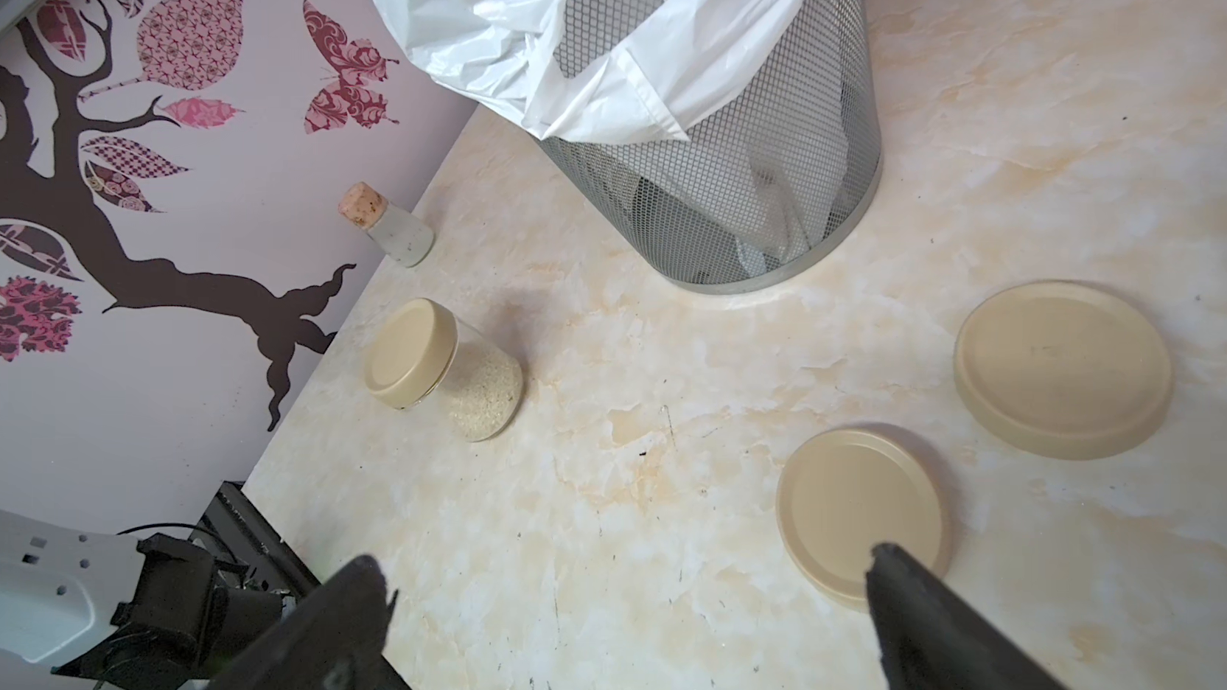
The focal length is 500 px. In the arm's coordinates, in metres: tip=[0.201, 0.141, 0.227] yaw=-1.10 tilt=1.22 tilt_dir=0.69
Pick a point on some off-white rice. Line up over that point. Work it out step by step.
Off-white rice: pixel (484, 399)
Going straight down, the gripper lands at: (862, 680)
Error right in the image ≈ -0.244 m
Error up in the image ≈ 0.186 m
Image right, in the arm's axes = (cos(yaw), sin(yaw)) = (cos(-1.10), sin(-1.10)) = (0.454, -0.891)
Image up, in the arm's axes = (-sin(yaw), cos(yaw)) = (0.891, 0.454)
Move = error right * image right + error up * image up = -0.244 * (0.454, -0.891) + 0.186 * (0.891, 0.454) = (0.055, 0.302) m
Target = tip + move = (0.201, 0.141) + (0.055, 0.302) = (0.256, 0.443) m
Distance to move = sqrt(0.055^2 + 0.302^2) = 0.307 m
Lined up before moving (within 0.02 m)? 0.307 >= 0.02, so no
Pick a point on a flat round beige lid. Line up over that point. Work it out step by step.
Flat round beige lid: pixel (859, 514)
Going straight down, the gripper lands at: (862, 680)
Error right in the image ≈ 0.021 m
Error up in the image ≈ 0.065 m
Image right, in the arm's axes = (cos(yaw), sin(yaw)) = (cos(-1.10), sin(-1.10)) = (0.454, -0.891)
Image up, in the arm's axes = (-sin(yaw), cos(yaw)) = (0.891, 0.454)
Move = error right * image right + error up * image up = 0.021 * (0.454, -0.891) + 0.065 * (0.891, 0.454) = (0.067, 0.011) m
Target = tip + move = (0.201, 0.141) + (0.067, 0.011) = (0.268, 0.152) m
Distance to move = sqrt(0.067^2 + 0.011^2) = 0.068 m
Lined up before moving (within 0.02 m)? 0.068 >= 0.02, so no
